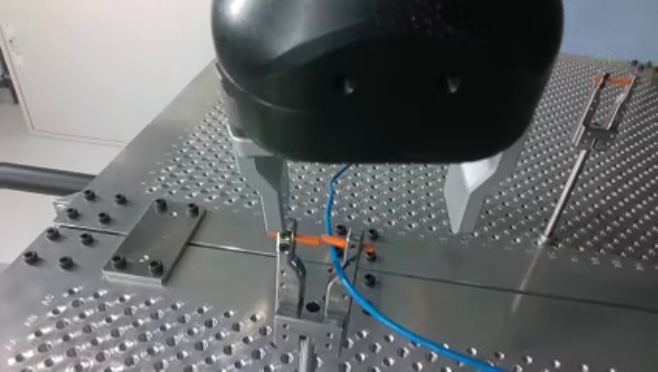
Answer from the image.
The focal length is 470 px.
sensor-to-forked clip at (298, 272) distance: 192 millimetres
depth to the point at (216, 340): 333 millimetres
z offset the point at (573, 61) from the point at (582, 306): 533 millimetres
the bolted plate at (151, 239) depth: 406 millimetres
